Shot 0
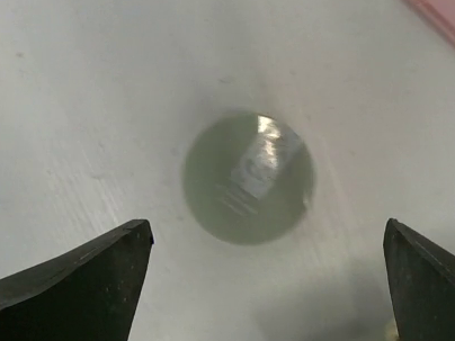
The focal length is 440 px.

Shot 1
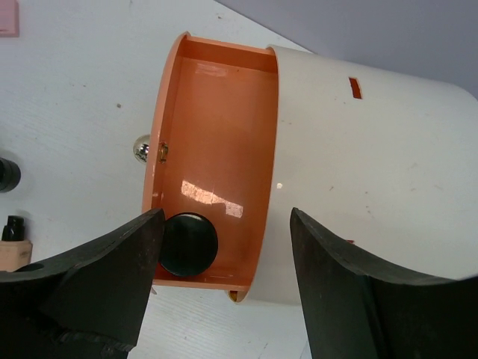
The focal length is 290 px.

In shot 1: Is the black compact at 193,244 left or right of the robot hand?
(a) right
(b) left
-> (b)
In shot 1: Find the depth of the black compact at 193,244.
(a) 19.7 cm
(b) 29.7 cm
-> (a)
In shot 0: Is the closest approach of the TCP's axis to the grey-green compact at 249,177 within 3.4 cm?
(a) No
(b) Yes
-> (a)
